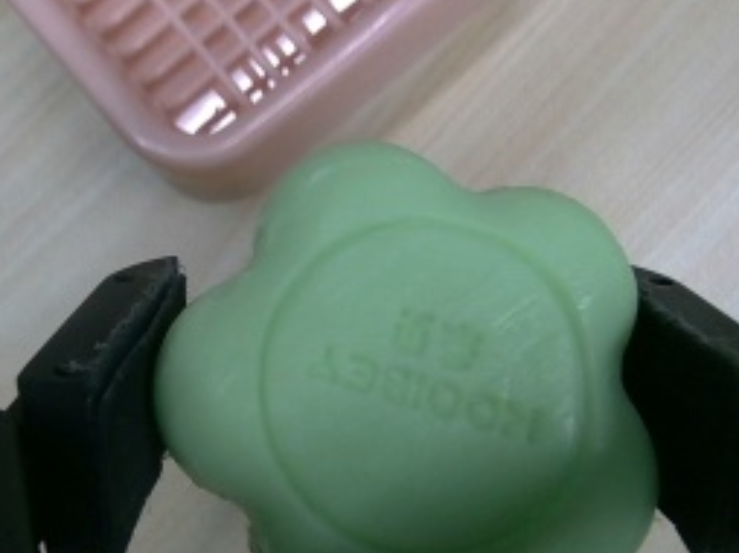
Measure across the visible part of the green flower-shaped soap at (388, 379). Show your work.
Real size ~ 5.8 cm
Opposite edges: (157, 404), (623, 355)
Apparent size = sqrt((623 - 157)**2 + (404 - 355)**2) = 469 px
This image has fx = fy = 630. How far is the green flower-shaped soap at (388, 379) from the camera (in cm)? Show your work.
Distance = focal length * real size / apparent size = 630 * 5.8 / 469 = 7.8 cm
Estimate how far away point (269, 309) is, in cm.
7.4
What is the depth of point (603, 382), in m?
0.076
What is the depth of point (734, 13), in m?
0.170
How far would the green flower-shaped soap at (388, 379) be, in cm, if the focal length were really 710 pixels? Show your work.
Distance = focal length * real size / apparent size = 710 * 5.8 / 469 = 8.8 cm
